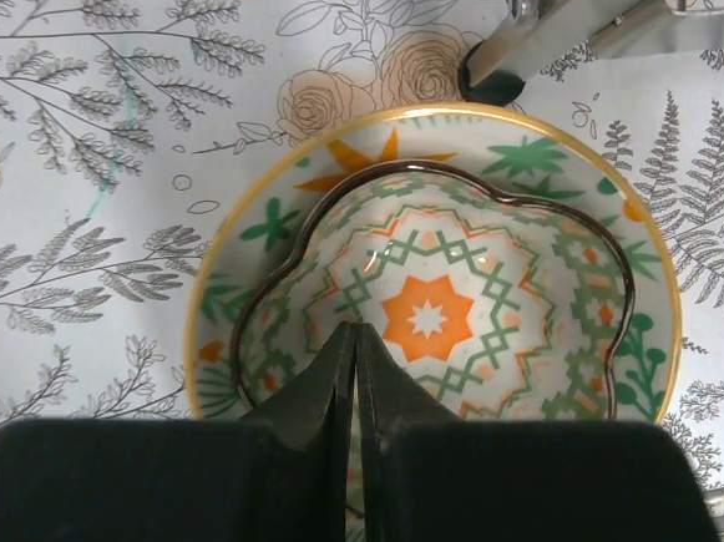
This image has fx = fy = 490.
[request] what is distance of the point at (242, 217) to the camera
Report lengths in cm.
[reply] 11.2 cm.
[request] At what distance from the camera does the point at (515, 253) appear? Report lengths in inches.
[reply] I'd estimate 5.6 in.
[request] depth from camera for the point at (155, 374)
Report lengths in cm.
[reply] Somewhere near 18.3 cm.
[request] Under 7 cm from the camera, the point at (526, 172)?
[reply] Nope.
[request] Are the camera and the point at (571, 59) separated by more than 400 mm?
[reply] Nope.
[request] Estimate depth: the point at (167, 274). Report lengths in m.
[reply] Roughly 0.179 m from the viewpoint.
